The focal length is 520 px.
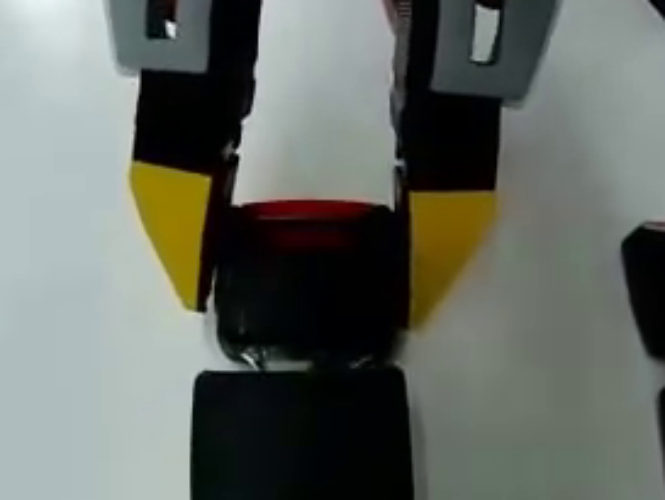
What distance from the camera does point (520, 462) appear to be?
0.130 meters

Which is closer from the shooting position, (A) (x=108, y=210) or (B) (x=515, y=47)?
(B) (x=515, y=47)

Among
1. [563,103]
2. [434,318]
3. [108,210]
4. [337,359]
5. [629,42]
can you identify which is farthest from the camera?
[629,42]

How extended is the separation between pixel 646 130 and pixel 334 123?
0.150m

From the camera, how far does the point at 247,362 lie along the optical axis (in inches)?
5.44

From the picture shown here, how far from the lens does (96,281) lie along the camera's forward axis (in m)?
0.161

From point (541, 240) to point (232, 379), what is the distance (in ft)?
0.390

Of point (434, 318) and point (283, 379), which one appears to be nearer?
point (283, 379)

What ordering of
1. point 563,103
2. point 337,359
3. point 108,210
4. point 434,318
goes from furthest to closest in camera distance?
point 563,103
point 108,210
point 434,318
point 337,359

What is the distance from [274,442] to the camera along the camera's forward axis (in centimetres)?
10.3

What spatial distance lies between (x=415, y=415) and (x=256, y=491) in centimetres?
5.6

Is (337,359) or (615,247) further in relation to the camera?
(615,247)

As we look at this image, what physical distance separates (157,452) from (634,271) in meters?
0.161

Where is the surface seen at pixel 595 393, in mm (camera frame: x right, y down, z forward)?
(83, 42, 141)

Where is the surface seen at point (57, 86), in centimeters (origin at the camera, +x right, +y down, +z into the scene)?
(-13.5, -8.6, 22.4)

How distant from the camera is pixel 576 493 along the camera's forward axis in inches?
4.90

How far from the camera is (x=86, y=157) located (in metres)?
0.194

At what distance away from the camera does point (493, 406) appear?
0.457 ft

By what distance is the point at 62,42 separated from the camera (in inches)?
9.77

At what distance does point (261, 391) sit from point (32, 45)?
0.865 ft

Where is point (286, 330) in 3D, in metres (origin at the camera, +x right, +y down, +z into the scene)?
(-0.012, 0.021, 0.132)

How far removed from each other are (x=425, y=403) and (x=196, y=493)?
0.070 meters

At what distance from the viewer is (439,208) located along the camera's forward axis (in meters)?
0.123
